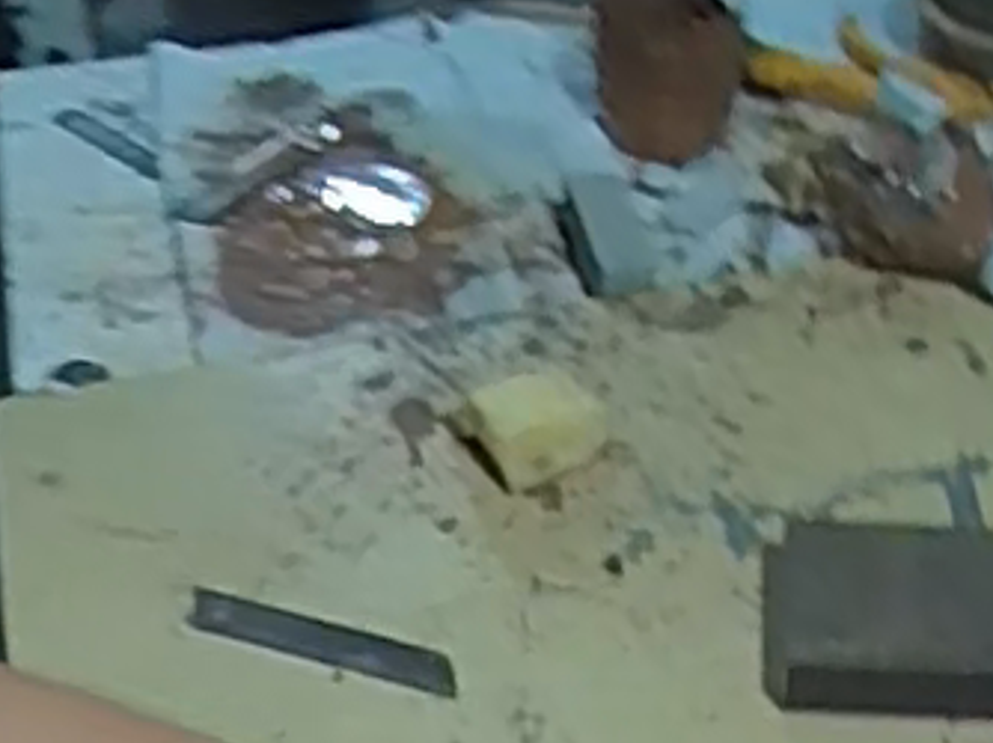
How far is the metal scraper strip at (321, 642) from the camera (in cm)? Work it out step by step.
Edges: (190, 605), (456, 679)
Physical size ≈ 9.4 cm
Apparent size = √((456 − 190)² + (679 − 605)²) = 276 px
Focal length ≈ 1780 px
Distance from the camera = focal length × physical size ÷ apparent size = 1780 × 9.4 ÷ 276 = 60.6 cm
